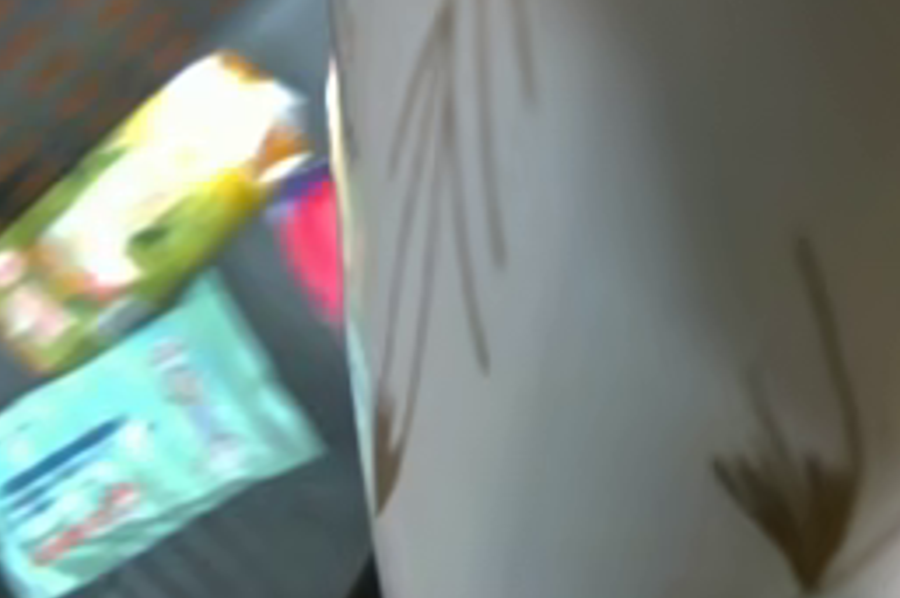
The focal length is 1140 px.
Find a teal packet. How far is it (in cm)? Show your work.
Pixel: (162, 424)
Edges: (66, 374), (169, 532)
Size in the image = √((169 − 66)² + (532 − 374)²) = 189 px
Real size ≈ 7.3 cm
Depth = focal length × real size ÷ size in the image = 1140 × 7.3 ÷ 189 = 44.0 cm
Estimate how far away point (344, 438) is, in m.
0.456
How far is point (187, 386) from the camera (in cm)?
44.2
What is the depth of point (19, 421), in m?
0.433
